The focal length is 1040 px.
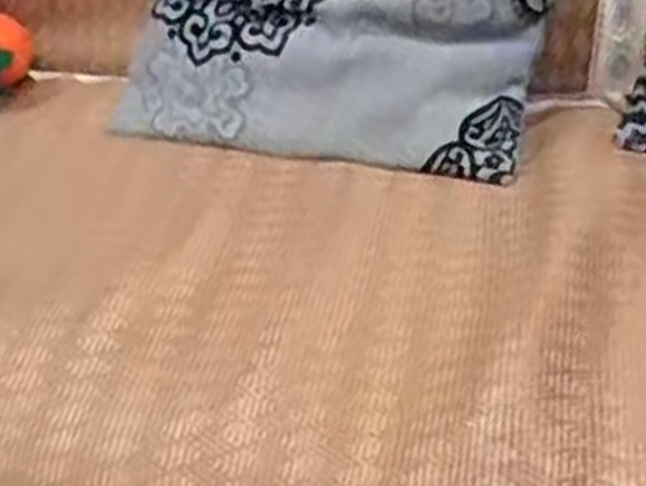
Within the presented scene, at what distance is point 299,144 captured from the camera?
2.948 ft

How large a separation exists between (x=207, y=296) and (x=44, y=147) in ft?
0.900

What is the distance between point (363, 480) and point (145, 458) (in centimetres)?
13.8

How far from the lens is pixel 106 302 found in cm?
74.4

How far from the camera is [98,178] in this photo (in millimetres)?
880

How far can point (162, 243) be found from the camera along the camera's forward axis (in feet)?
2.618

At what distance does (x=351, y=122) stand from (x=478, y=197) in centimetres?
13.0

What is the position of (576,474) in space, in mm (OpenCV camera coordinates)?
(147, 134, 612)

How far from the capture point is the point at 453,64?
2.902ft

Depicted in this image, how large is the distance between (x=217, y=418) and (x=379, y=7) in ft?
1.275

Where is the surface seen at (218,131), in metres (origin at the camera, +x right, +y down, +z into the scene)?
(-0.093, -0.099, 0.917)

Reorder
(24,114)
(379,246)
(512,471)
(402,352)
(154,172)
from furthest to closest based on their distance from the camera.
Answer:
(24,114) > (154,172) > (379,246) > (402,352) > (512,471)

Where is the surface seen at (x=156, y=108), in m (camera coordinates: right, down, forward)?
(-0.151, -0.122, 0.938)

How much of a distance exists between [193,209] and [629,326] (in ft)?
1.129

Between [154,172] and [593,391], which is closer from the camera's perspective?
[593,391]

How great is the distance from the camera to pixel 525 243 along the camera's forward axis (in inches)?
30.58

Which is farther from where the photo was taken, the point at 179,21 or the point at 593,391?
the point at 179,21

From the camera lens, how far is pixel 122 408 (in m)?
0.677

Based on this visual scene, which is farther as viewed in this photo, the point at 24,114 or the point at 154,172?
the point at 24,114

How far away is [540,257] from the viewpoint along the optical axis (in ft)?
2.492

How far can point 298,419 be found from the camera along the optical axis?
0.655 m

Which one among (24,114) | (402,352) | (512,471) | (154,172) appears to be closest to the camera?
(512,471)

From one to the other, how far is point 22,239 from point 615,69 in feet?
1.793
